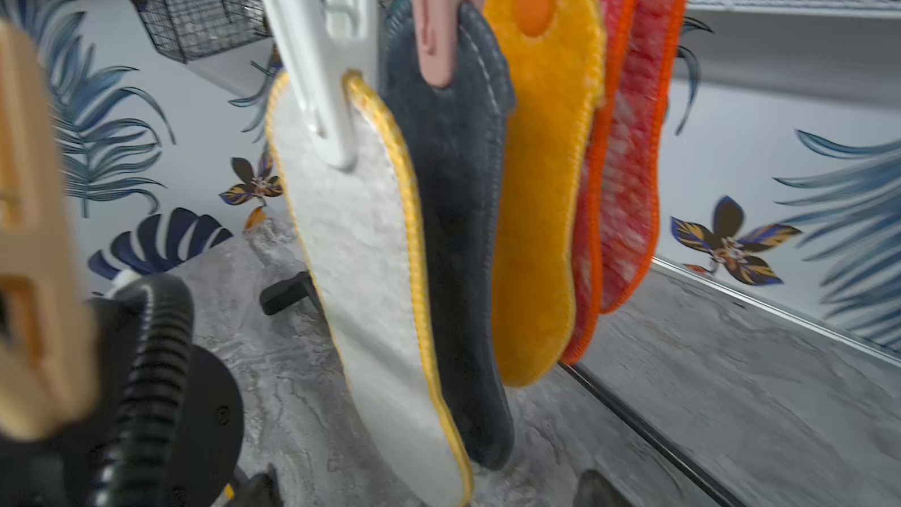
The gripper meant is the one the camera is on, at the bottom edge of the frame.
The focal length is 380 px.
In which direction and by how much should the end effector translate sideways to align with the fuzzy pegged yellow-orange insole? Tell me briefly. Should be 4.5 cm right.
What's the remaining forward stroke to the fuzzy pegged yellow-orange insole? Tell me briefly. 9.2 cm forward.
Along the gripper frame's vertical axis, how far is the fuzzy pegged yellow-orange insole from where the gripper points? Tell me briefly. 9.2 cm up relative to the gripper axis.
